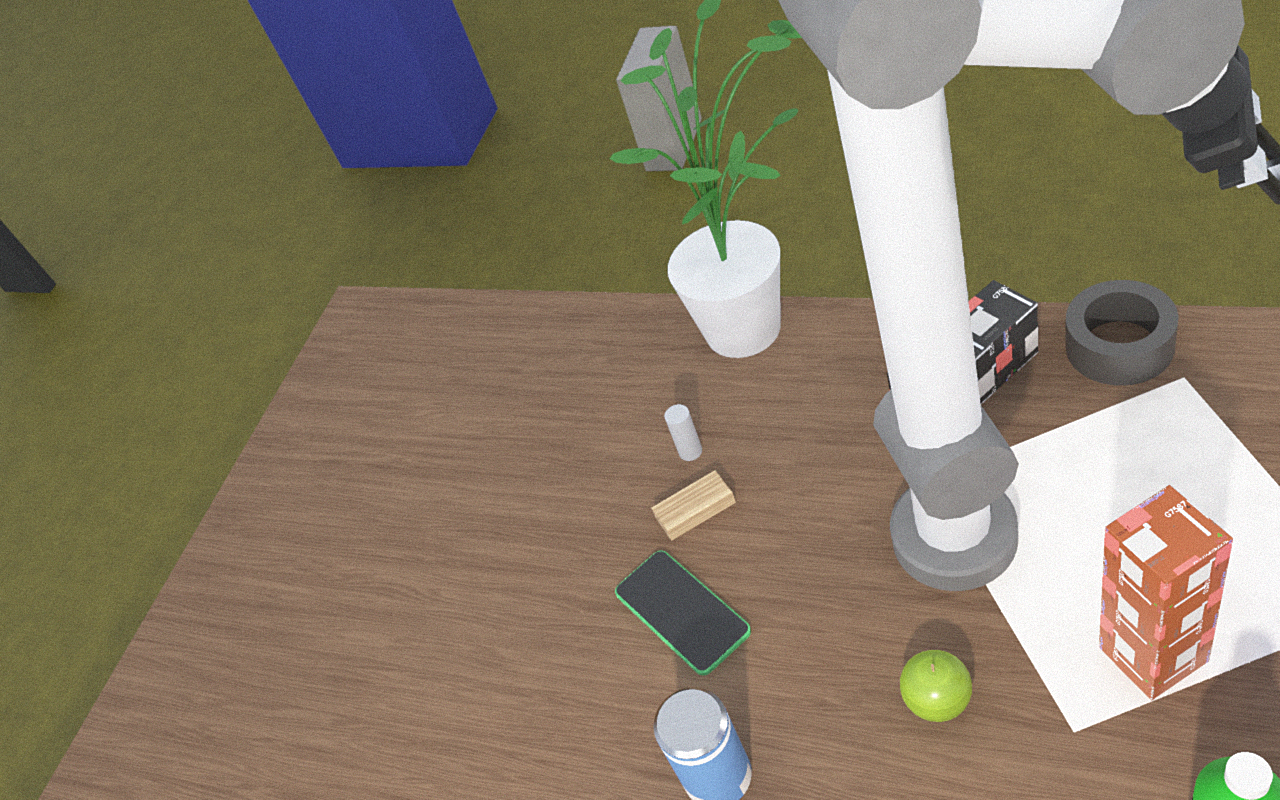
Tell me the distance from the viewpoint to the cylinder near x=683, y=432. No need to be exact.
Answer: The camera is 1.3 meters from the cylinder near x=683, y=432.
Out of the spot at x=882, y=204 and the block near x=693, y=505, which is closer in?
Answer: The spot at x=882, y=204 is closest.
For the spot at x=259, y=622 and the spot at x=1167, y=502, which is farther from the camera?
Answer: That's the spot at x=259, y=622.
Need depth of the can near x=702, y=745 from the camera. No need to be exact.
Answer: 1.0 meters from the camera.
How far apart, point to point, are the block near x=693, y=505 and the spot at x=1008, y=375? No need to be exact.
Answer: Around 0.4 meters.
